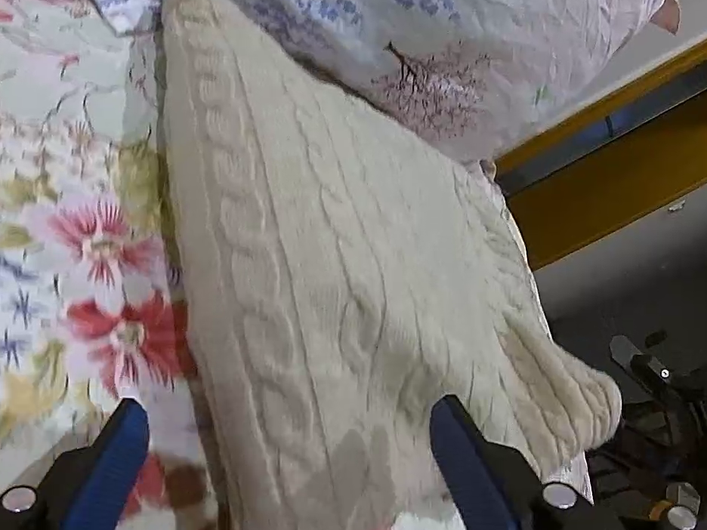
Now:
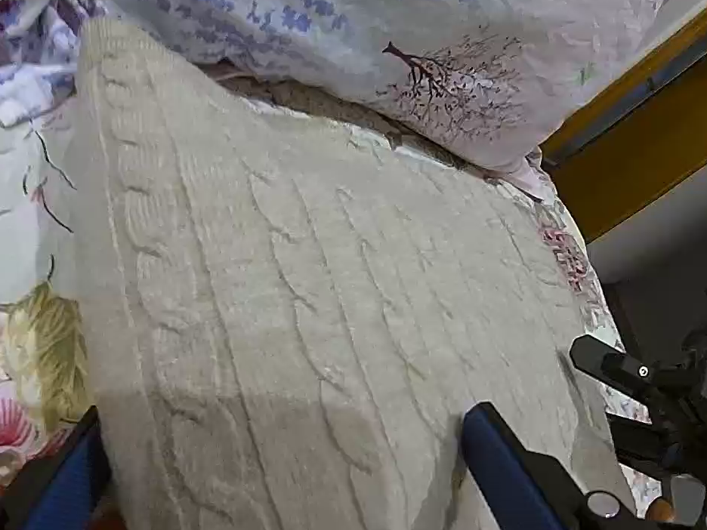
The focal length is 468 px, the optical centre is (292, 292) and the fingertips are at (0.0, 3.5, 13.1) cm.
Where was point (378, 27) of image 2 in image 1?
[384, 29]
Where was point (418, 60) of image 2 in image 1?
[408, 59]
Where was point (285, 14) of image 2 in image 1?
[321, 5]
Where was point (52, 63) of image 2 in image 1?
out of view
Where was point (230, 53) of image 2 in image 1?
[271, 27]
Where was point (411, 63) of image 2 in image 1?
[402, 61]
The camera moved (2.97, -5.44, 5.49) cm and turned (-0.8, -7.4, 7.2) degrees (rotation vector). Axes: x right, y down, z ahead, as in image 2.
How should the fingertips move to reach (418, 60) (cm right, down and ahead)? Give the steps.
Same point in image 1: (408, 59)
Lens distortion: too large to triangulate
Depth by eye ≈ 23.8 cm
Right of the camera ≈ 7.2 cm
Down from the camera ≈ -13.3 cm
Offset = (right, down, depth) − fingertips = (7.2, -13.3, 23.8) − (0.0, 3.5, 13.1) = (7.2, -16.8, 10.7) cm
Would the fingertips close on that exact spot? no
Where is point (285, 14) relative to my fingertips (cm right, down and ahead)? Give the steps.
Same point in image 1: (321, 5)
Lens distortion: large, but it mostly cancels out here
Corrected for the turn = (321, 5) rotated by (0.8, 7.4, -7.2) degrees = (345, -13)
Parallax in x = 345 − 285 = 60 px
Pixels from centre = 345 − 292 = 53 px
Depth = (focal length × move right − pixels from centre × move ahead) / parallax = (468 × 2.97 − 53 × 5.49) / 60 = (1389.96 − 290.97) / 60 = 1098.99 / 60 = 18.3 cm
Right of the camera ≈ -0.3 cm
Down from the camera ≈ -12.4 cm
Offset = (right, down, depth) − fingertips = (-0.3, -12.4, 18.3) − (0.0, 3.5, 13.1) = (-0.3, -15.9, 5.2) cm
Would the fingertips close on that exact spot? no
